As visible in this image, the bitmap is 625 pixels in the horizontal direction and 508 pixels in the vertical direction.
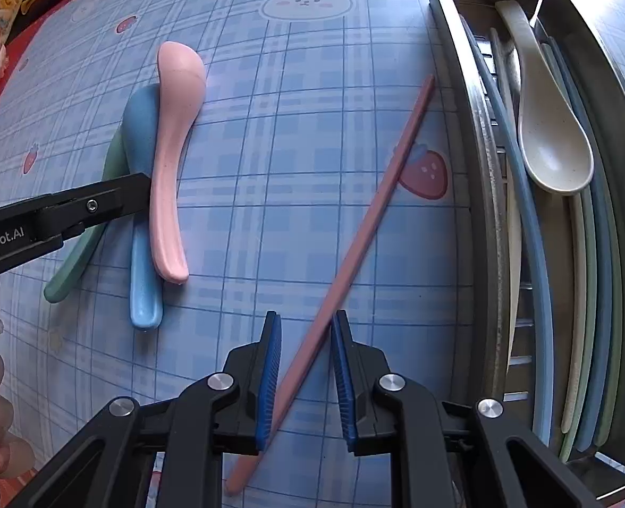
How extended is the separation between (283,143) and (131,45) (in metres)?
0.195

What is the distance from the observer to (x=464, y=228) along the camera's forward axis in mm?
129

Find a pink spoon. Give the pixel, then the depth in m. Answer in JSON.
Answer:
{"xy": [171, 160], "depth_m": 0.153}

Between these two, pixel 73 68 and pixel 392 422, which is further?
pixel 73 68

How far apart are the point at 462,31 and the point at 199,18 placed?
197 millimetres

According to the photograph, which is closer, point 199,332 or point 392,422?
point 392,422

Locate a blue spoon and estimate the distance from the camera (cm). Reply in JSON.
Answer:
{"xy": [144, 268], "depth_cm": 14.3}

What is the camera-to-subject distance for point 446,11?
10.8 cm

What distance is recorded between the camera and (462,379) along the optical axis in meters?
0.117

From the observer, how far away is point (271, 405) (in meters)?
0.083

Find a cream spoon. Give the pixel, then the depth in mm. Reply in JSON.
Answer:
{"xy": [551, 133], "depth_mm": 114}

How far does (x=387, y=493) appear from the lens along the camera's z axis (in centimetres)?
11.2

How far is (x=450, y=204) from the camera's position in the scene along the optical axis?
0.132 meters

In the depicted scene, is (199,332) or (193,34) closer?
(199,332)

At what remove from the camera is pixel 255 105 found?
0.533 feet

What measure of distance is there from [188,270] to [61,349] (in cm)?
11.7

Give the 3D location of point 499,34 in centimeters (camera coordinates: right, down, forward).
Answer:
(11.6, -13.2, 14.1)

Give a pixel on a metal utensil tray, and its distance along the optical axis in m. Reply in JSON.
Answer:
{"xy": [489, 237], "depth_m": 0.091}

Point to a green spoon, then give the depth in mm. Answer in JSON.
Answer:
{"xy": [78, 261], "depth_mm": 158}

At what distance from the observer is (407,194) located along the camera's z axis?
0.137 metres

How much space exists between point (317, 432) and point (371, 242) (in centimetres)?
8.5

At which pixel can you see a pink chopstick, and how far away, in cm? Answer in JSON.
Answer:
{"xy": [367, 231], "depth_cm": 13.7}

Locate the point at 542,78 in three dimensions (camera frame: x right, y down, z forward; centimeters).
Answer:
(11.7, -8.5, 11.6)
